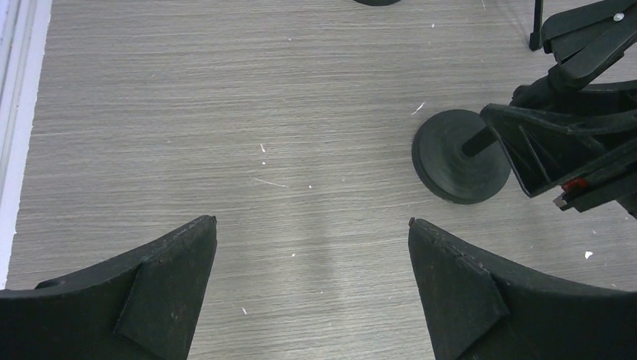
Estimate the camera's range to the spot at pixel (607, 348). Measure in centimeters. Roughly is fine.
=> From where the picture was taken, the spot at pixel (607, 348) is about 5 cm away.
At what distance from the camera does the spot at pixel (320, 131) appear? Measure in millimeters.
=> From the lens, the spot at pixel (320, 131) is about 370 mm away.
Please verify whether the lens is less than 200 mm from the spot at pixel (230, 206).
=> no
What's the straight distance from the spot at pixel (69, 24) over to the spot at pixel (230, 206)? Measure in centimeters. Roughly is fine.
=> The direct distance between the spot at pixel (69, 24) and the spot at pixel (230, 206) works out to 30 cm.
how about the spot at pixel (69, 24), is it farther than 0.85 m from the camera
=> no
